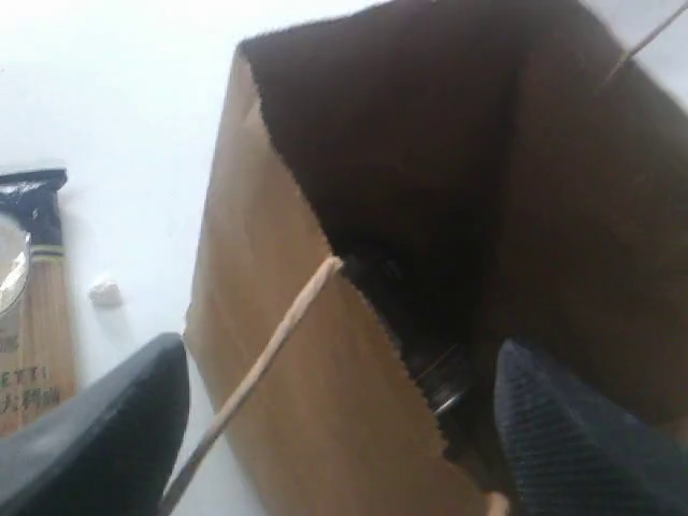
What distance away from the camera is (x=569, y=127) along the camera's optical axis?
25.2 centimetres

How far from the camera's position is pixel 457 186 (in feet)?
1.07

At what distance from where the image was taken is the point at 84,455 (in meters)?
0.07

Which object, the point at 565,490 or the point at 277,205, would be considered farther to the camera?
the point at 277,205

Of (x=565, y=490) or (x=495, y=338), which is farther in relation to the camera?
(x=495, y=338)

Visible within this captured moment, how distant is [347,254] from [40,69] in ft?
1.01

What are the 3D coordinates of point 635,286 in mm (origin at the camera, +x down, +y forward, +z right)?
(24, 254, 139)

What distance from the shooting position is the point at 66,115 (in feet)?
1.43

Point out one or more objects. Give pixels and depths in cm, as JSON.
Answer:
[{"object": "dark tin can", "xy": [446, 381], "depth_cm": 10.3}]

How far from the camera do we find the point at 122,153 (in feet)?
1.43

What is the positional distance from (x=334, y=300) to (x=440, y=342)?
0.788ft

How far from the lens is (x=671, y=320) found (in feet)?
0.80

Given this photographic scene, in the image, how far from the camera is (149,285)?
0.39m

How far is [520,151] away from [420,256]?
0.12 m

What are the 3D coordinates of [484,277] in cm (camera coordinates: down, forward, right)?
(2.8, 34.8, 9.3)

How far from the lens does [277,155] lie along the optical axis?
148 mm

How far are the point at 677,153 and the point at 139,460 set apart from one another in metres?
0.23
